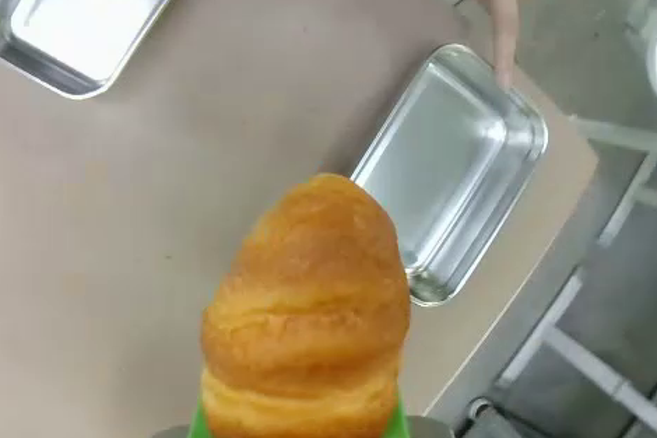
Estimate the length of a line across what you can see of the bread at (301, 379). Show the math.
Actual size ≈ 4.3 cm
Opposite edges: (206, 365), (396, 394)
Apparent size = √((396 − 206)² + (394 − 365)²) = 192 px
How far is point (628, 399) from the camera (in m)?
1.07
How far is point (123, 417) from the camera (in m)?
0.45
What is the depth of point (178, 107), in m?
0.36
